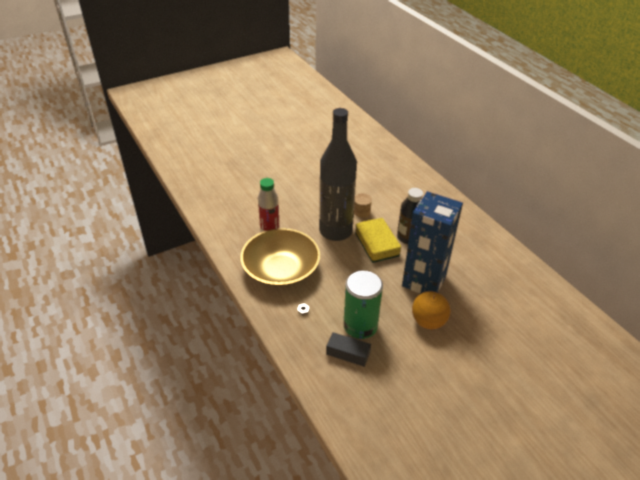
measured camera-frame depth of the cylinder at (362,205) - 1.3 metres
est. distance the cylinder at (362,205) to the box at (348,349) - 0.4 metres
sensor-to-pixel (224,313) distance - 2.0 metres
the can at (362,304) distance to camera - 1.0 metres
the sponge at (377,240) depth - 1.2 metres
